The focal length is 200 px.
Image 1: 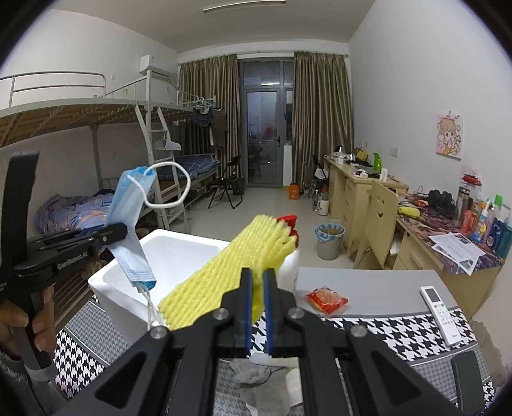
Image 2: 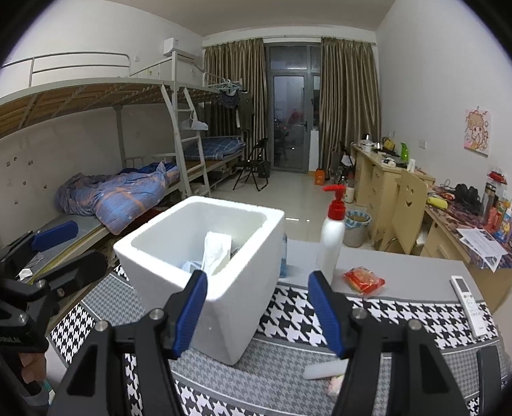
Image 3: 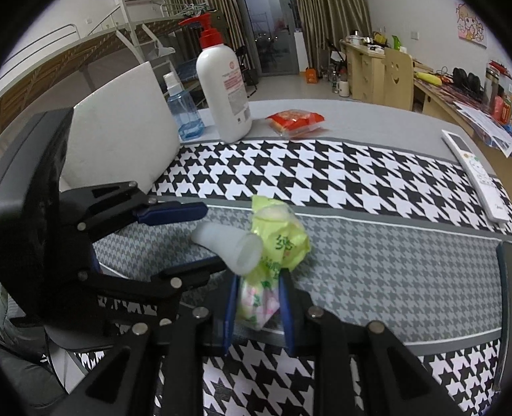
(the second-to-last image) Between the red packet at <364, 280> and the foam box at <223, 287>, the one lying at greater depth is the red packet.
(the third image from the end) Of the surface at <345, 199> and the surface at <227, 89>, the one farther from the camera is the surface at <227, 89>.
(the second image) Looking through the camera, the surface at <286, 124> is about 12 feet away.
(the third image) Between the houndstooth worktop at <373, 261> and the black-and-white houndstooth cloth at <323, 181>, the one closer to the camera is the houndstooth worktop.
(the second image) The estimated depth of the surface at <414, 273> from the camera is 1 foot.
